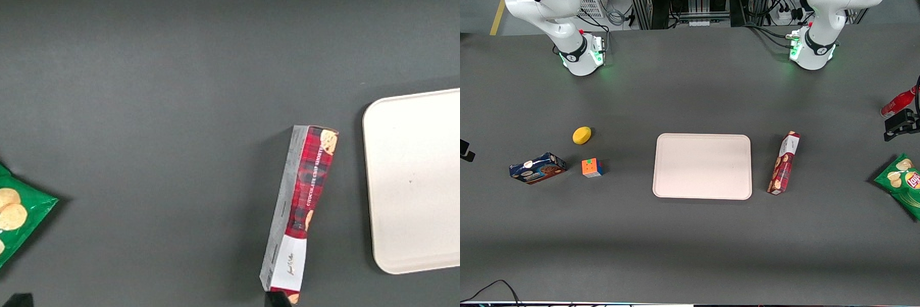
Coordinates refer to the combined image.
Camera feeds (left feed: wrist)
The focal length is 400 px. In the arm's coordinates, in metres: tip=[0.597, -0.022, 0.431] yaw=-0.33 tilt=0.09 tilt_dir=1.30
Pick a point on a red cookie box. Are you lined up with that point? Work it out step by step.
Red cookie box: at (303, 207)
Where the gripper would land: (167, 180)
Gap right in the image ≈ 0.172 m
Gap up in the image ≈ -0.028 m
Image right, in the arm's axes = (cos(yaw), sin(yaw)) = (cos(-0.33), sin(-0.33)) = (0.946, -0.324)
Image up, in the arm's axes = (-sin(yaw), cos(yaw)) = (0.324, 0.946)
Move = gap right · image right + gap up · image up = 0.172 · (0.946, -0.324) + (-0.028) · (0.324, 0.946) = (0.154, -0.082) m
Goal = tip + move = (0.597, -0.022) + (0.154, -0.082) = (0.751, -0.104) m
Length of the move = √(0.154² + (-0.082)²) = 0.174 m
Lined up (within 0.02 m)? 0.174 ≥ 0.02, so no
